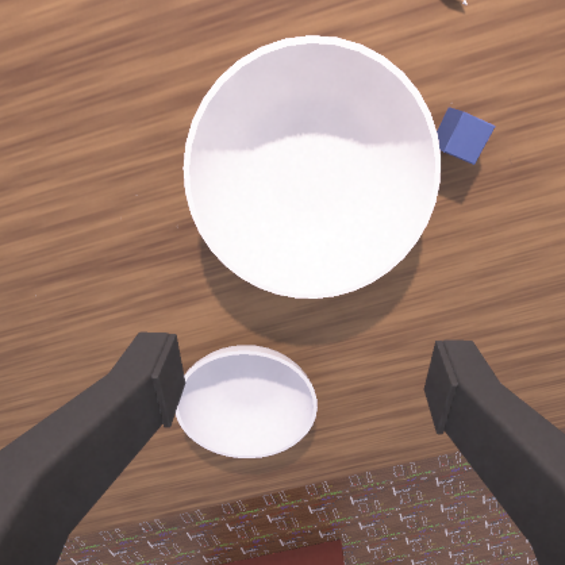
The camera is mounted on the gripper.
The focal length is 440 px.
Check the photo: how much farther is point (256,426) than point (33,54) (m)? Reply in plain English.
The distance from the camera to point (256,426) minus the distance to point (33,54) comes out to 0.109 m.
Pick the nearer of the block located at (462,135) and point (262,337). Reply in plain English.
Weighing the block located at (462,135) against point (262,337) for camera distance, the nearer is the block located at (462,135).
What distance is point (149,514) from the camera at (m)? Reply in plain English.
From the lens, point (149,514) is about 0.438 m away.
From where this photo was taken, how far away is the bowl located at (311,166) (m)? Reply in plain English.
Judging by eye, the bowl located at (311,166) is 0.282 m from the camera.
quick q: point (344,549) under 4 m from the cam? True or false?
True
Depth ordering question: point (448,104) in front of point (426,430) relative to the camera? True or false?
True
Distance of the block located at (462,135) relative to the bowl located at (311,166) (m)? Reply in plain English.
A straight line from the bowl located at (311,166) to the block located at (462,135) would be 0.091 m long.
